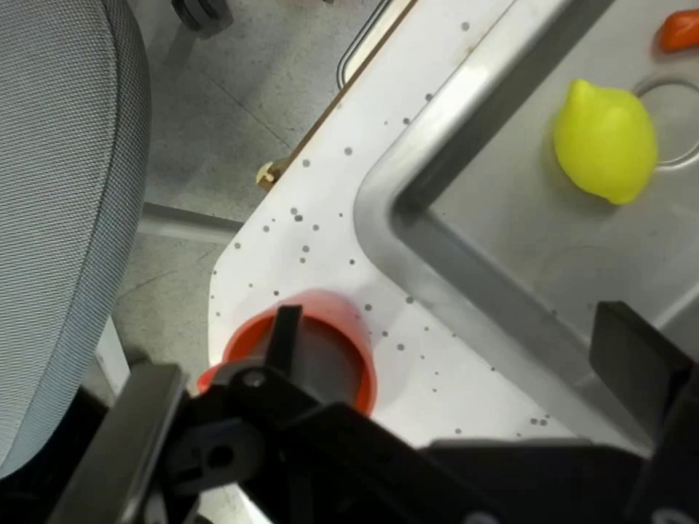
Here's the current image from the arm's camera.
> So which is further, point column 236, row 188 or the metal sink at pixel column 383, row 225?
point column 236, row 188
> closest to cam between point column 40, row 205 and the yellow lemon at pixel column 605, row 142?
yellow lemon at pixel column 605, row 142
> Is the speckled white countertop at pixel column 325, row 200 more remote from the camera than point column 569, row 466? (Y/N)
Y
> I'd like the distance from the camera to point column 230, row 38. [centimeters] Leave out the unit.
74.6
